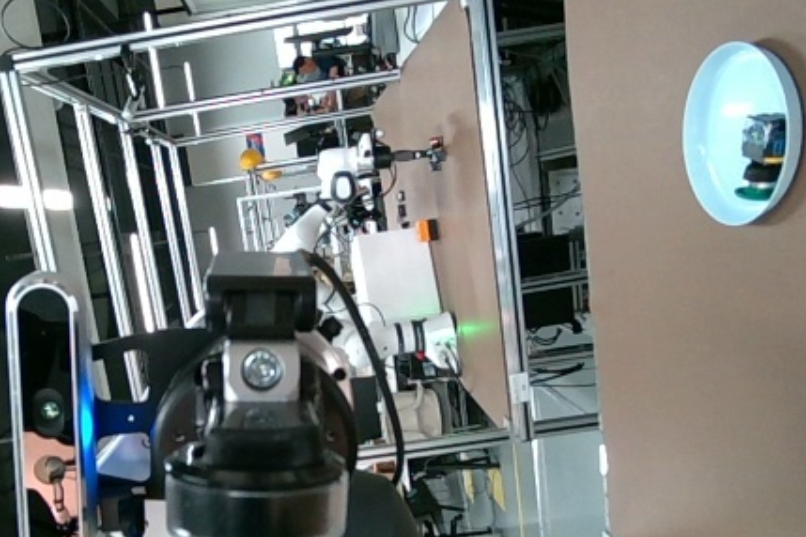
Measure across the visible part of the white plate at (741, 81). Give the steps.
Physical size ≈ 17.8 cm
Edges: (743, 44), (743, 224)
Size in the image = 224 - 44 = 180 px
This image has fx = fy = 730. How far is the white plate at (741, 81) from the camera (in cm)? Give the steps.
Distance from the camera = focal length * physical size / size in the image = 730 * 17.8 / 180 = 72.2 cm
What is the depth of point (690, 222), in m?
0.888
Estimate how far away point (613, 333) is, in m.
1.176
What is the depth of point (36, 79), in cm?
196.2
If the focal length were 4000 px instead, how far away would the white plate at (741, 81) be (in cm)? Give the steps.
Distance from the camera = focal length * physical size / size in the image = 4000 * 17.8 / 180 = 395.6 cm
